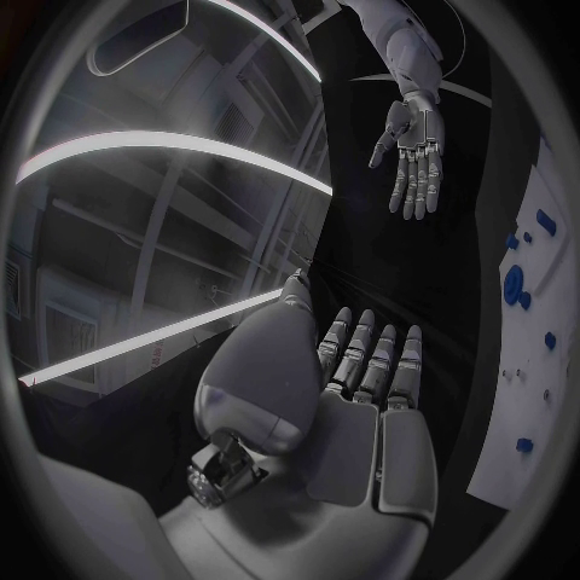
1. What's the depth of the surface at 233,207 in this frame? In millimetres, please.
2017 millimetres
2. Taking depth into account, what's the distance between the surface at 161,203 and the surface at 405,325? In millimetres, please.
2170 millimetres
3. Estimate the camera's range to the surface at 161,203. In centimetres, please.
122.7 centimetres
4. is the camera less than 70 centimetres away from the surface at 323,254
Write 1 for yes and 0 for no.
0
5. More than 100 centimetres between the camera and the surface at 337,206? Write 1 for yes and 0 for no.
1
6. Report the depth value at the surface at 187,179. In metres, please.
1.418 metres
